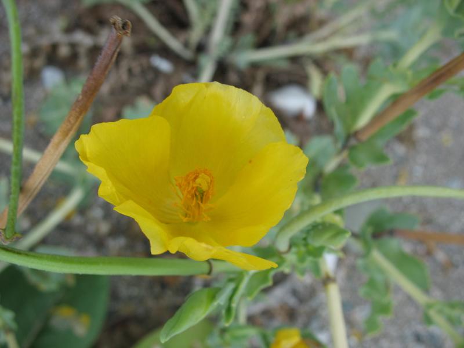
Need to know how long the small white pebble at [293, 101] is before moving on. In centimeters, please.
The overall length of the small white pebble at [293, 101] works out to 2 cm.
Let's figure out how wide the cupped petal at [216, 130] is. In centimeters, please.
For the cupped petal at [216, 130], the width is 4 cm.
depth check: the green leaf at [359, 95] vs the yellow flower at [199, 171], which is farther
Looking at the green leaf at [359, 95] and the yellow flower at [199, 171], the one further back is the green leaf.
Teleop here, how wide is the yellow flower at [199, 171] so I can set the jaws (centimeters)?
For the yellow flower at [199, 171], the width is 6 cm.
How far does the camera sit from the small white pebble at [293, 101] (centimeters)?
Looking through the camera, the small white pebble at [293, 101] is about 36 cm away.
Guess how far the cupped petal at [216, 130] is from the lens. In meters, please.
The depth of the cupped petal at [216, 130] is 0.21 m.
